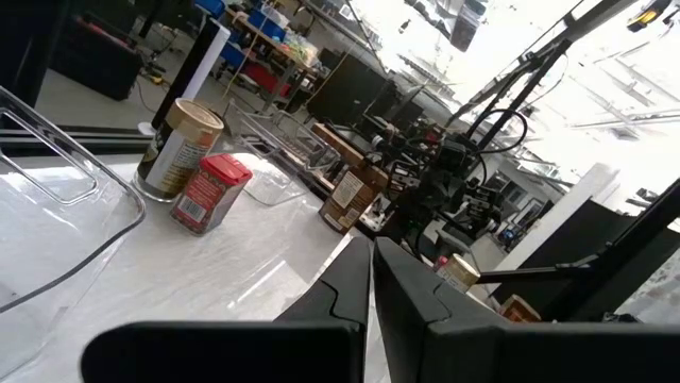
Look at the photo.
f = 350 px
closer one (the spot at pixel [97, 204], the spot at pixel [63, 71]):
the spot at pixel [97, 204]
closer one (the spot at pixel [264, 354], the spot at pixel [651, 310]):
the spot at pixel [264, 354]
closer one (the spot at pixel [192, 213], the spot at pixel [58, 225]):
the spot at pixel [58, 225]
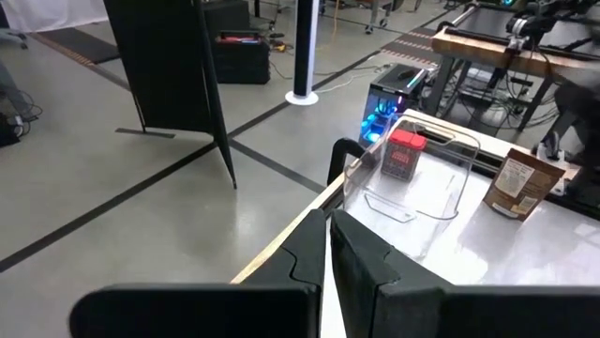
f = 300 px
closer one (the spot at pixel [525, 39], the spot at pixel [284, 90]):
the spot at pixel [525, 39]
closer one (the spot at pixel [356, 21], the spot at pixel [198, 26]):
the spot at pixel [198, 26]
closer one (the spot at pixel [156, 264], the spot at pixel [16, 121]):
the spot at pixel [156, 264]
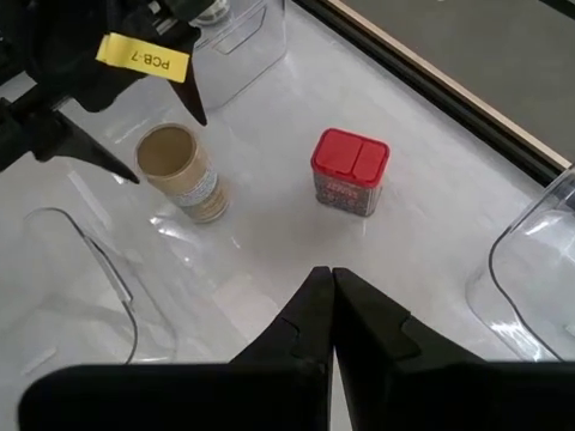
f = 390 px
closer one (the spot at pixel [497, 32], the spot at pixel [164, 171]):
the spot at pixel [164, 171]
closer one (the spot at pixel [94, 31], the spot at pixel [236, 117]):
the spot at pixel [94, 31]
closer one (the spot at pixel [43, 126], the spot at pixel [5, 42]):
the spot at pixel [43, 126]
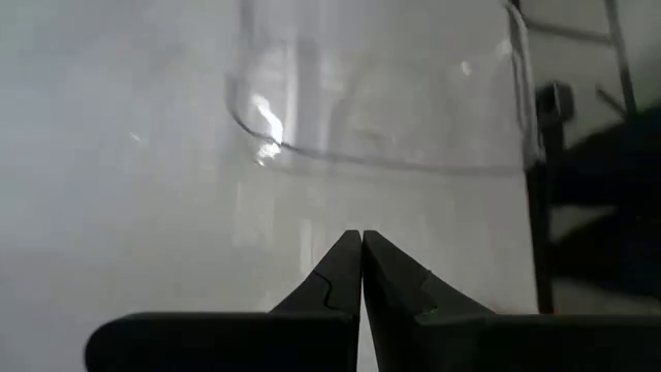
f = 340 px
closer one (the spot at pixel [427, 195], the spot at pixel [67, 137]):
the spot at pixel [67, 137]
